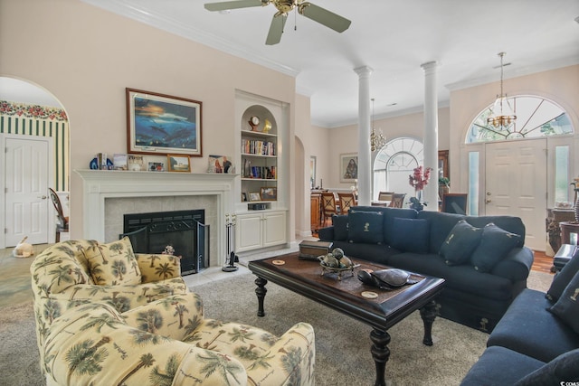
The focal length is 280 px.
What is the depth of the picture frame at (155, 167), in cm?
355.1
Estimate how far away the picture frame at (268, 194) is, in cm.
505.9
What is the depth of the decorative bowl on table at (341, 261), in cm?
217.3
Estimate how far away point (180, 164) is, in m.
3.713
